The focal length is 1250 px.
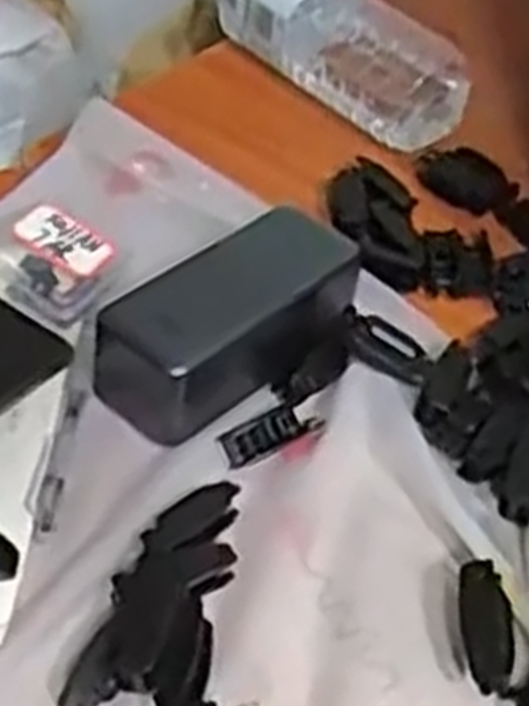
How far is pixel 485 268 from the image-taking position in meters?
0.645

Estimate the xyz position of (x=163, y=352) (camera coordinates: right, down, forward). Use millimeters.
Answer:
(-42, 0, 527)

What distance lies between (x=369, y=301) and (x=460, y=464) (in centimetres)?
9.6

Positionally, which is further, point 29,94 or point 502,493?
point 29,94

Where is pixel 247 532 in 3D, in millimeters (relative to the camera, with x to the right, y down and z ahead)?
(-7, 74, 515)

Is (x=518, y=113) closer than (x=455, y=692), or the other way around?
(x=455, y=692)

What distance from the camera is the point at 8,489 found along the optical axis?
51.4 cm

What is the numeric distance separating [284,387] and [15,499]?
12.9 cm

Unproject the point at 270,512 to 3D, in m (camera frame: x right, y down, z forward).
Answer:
(0.002, 0.066, 0.523)

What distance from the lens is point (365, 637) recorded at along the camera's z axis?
19.22 inches

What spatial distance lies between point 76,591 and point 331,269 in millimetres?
191

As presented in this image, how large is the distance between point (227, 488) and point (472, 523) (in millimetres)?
108

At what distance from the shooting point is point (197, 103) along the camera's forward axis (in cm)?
74.2

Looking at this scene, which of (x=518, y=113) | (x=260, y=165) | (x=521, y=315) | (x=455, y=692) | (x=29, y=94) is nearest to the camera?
(x=455, y=692)

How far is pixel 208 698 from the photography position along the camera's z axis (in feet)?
1.478

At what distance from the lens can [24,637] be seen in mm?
466

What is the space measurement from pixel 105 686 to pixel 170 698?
0.080ft

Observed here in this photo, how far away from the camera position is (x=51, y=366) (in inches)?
22.17

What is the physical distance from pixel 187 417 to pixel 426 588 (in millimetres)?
127

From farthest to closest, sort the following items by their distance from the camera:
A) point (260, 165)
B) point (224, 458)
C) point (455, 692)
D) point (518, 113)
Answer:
point (518, 113), point (260, 165), point (224, 458), point (455, 692)

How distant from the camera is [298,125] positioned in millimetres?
731

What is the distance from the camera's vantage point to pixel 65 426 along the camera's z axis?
547 mm

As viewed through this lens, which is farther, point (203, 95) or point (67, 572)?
point (203, 95)
